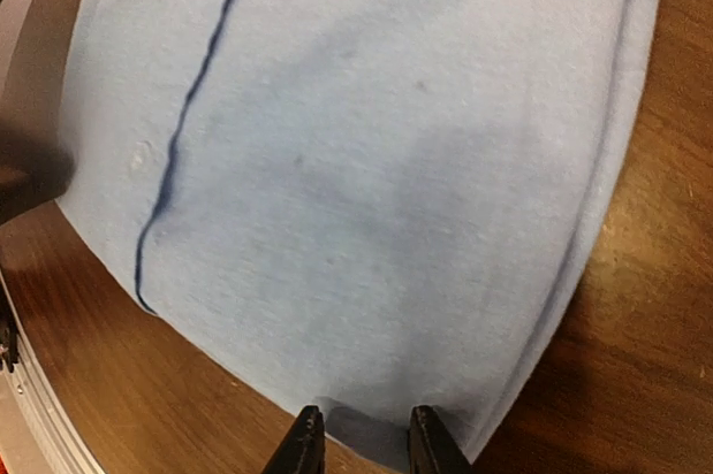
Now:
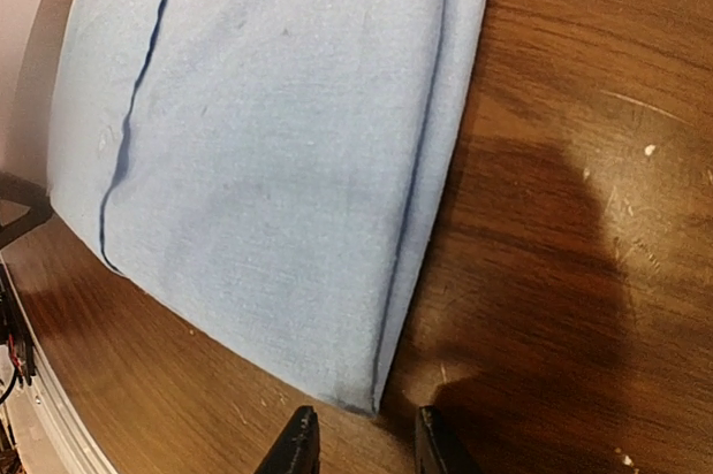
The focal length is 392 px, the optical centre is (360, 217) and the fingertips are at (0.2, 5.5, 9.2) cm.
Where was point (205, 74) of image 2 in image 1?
[293, 106]
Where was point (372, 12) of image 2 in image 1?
[533, 91]
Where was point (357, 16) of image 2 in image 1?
[516, 92]
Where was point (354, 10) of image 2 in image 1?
[512, 83]
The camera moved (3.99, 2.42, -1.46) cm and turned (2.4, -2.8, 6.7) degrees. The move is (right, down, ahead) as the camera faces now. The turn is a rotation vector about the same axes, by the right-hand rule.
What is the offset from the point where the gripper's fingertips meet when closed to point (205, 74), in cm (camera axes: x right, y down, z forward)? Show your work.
Same point in image 1: (293, 106)
Lens distortion: too large to triangulate
Depth by eye: about 12.8 cm
Right of the camera: about -5.6 cm
Down from the camera: about -5.2 cm
Offset = (right, down, depth) - fingertips = (-5.6, -5.2, 12.8) - (0.2, 5.5, 9.2) = (-5.8, -10.7, 3.6) cm
Would closing now pinch that exact spot? no
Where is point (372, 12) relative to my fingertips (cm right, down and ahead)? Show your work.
Same point in image 1: (533, 91)
Lens distortion: too large to triangulate
Depth by eye: about 9.5 cm
Right of the camera: about 0.3 cm
Down from the camera: about -5.5 cm
Offset = (right, down, depth) - fingertips = (0.3, -5.5, 9.5) - (0.2, 5.5, 9.2) = (0.1, -11.0, 0.3) cm
Would closing now pinch that exact spot? no
